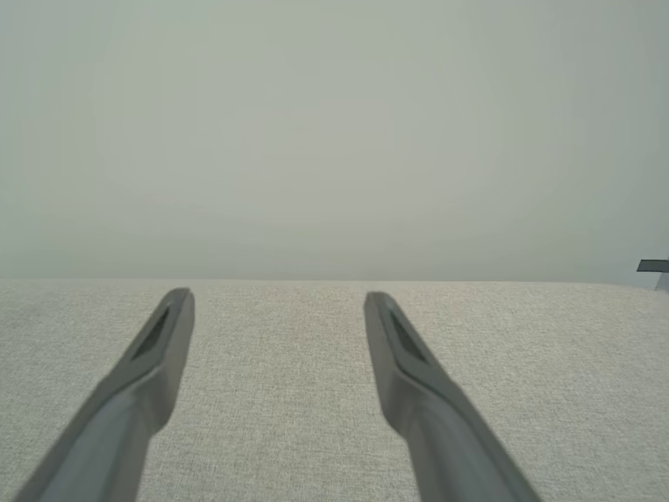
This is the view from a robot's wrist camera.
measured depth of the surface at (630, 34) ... 55 centimetres
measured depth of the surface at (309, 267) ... 72 centimetres
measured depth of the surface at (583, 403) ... 33 centimetres
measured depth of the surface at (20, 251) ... 74 centimetres
